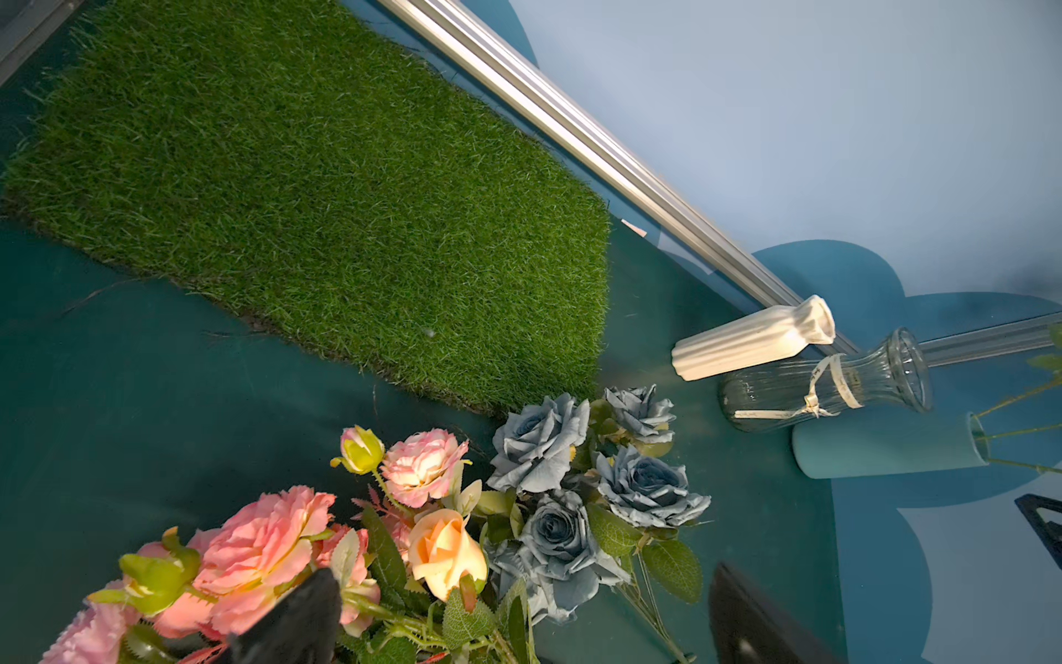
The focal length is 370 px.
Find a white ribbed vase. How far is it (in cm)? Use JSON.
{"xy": [772, 333], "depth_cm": 42.1}
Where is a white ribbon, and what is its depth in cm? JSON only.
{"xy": [831, 361], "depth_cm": 47.0}
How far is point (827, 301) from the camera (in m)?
0.629
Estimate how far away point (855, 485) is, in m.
0.691
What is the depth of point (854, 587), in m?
0.647
